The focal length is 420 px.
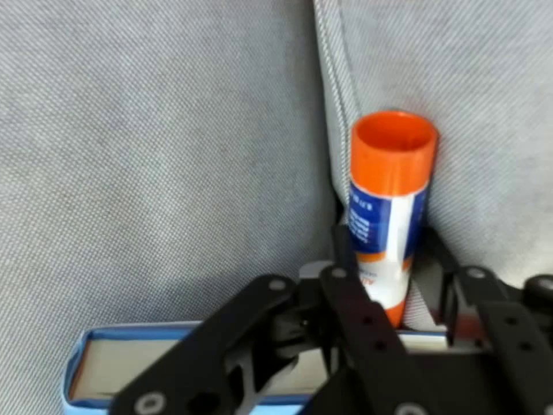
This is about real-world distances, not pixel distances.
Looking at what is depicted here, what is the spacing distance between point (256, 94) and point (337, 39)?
4.6 cm

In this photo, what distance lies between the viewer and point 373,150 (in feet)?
0.420

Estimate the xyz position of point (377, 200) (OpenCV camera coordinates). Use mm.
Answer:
(33, -2, 136)

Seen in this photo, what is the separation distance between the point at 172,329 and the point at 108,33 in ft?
0.340

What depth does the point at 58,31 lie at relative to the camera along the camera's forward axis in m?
0.137

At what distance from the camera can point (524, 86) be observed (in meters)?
0.111

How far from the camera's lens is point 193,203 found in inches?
7.07

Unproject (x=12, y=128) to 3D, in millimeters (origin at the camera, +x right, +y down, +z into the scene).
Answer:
(-84, -25, 142)

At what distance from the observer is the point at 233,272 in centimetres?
20.0

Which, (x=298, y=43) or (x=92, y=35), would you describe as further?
(x=298, y=43)

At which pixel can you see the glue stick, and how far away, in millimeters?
(390,219), 138 millimeters

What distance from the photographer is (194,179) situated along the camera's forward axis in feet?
0.577

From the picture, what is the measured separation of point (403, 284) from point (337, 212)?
0.231 feet

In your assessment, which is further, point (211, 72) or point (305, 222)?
point (305, 222)

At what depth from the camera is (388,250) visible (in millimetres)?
146

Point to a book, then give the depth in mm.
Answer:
(122, 363), 149 mm

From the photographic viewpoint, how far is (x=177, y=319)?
0.193 m

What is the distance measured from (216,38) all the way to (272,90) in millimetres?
32

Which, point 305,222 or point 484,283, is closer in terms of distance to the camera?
point 484,283
